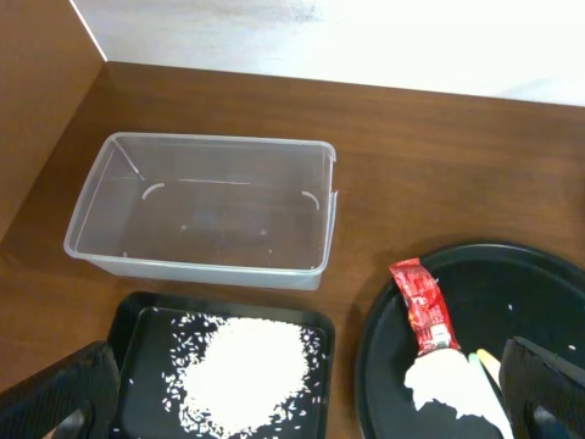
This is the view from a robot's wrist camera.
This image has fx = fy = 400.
What depth would a depth sensor at the camera report for pixel (291, 117)?
A: 68.0 cm B: 134.2 cm
A
How far apart, point to point, are pixel (371, 243) and pixel (563, 268)?
A: 41.1 cm B: 109.4 cm C: 67.0 cm D: 25.2 cm
D
How far into the scene is pixel (550, 234), counting from the camera?
A: 129.6 cm B: 53.9 cm C: 34.7 cm D: 83.6 cm
B
Let me know the depth of pixel (373, 157).
A: 29.1 cm B: 62.6 cm
B
Depth to pixel (563, 268), please.
A: 30.2 cm B: 49.5 cm
B
If I'm looking through this camera, how far away is pixel (378, 222)?
A: 119.0 cm B: 13.1 cm C: 27.4 cm D: 57.1 cm
D
